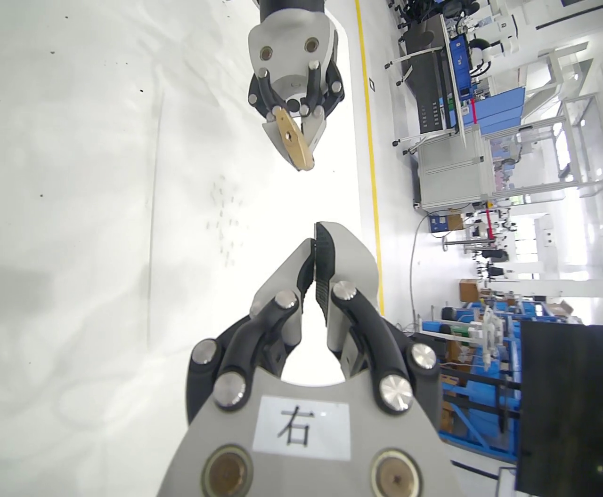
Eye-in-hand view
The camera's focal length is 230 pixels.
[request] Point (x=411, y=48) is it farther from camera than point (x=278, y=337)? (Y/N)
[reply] Y
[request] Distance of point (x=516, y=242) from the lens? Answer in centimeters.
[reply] 503 cm or so.
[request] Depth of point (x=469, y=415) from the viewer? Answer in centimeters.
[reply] It's 204 cm away.
